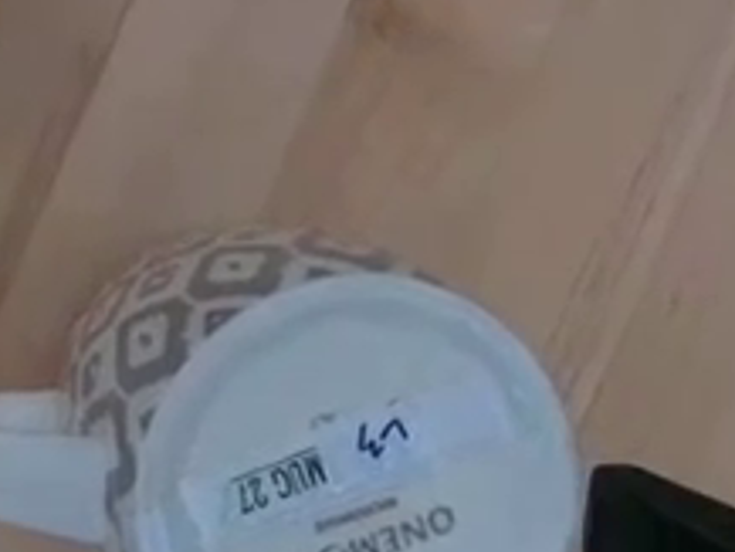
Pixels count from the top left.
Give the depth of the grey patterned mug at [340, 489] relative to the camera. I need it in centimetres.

Close to 15.7 centimetres.

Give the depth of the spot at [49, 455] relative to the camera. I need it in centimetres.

Close to 15.9 centimetres.

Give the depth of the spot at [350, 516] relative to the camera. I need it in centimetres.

Close to 15.8 centimetres.

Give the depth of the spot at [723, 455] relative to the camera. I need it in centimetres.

Close to 28.7 centimetres.

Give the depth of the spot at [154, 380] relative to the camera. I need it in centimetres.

Close to 15.2 centimetres.

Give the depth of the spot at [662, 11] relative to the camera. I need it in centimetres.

Close to 28.1 centimetres.

